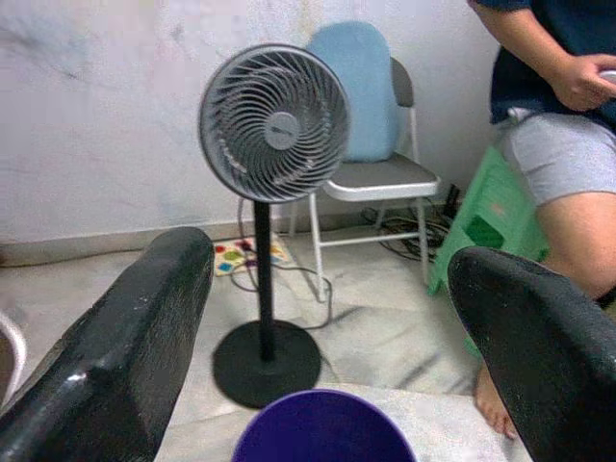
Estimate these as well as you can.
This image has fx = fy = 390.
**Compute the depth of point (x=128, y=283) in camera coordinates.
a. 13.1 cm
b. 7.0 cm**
b.

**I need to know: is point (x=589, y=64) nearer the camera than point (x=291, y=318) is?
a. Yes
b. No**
a.

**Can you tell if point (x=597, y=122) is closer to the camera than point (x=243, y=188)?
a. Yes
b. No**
b.

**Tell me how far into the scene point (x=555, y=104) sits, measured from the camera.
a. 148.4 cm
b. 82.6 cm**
b.

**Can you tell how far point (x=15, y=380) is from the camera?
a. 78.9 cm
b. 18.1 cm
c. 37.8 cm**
c.

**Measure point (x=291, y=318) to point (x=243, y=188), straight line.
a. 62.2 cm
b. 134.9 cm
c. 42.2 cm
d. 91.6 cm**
a.

